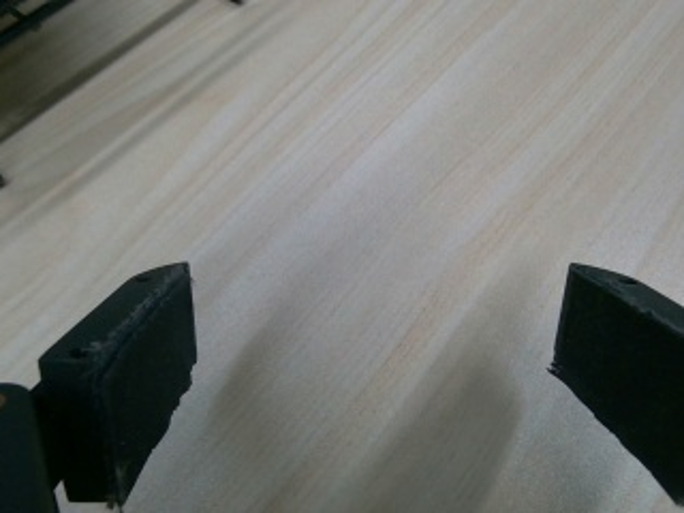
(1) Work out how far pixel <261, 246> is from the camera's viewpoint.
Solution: 13.2 centimeters from the camera.
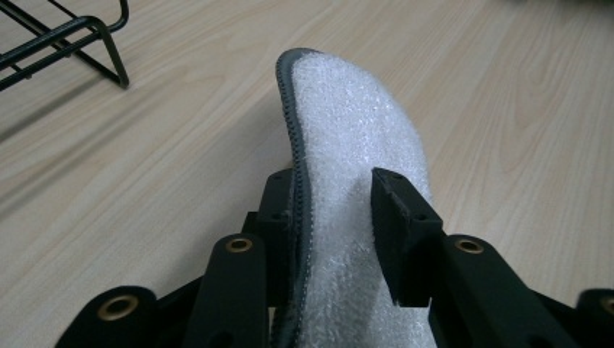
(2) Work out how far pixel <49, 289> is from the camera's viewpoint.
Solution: 12.3 centimeters from the camera.
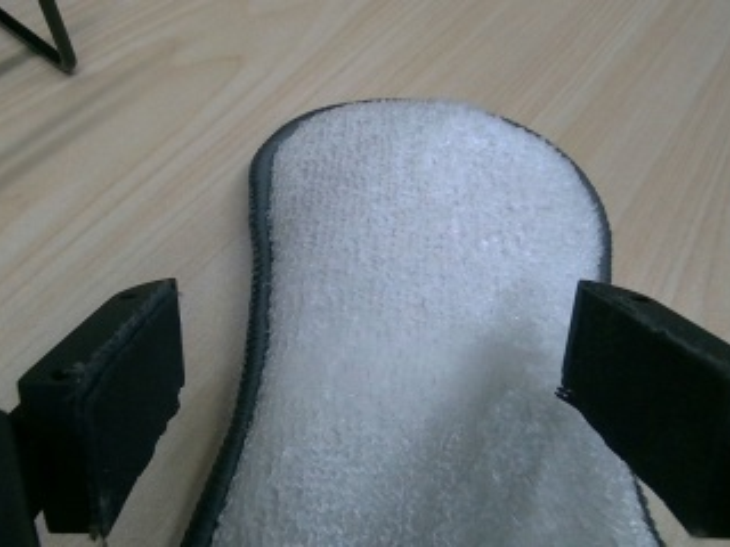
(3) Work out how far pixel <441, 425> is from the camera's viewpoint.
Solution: 10.1 centimeters from the camera.
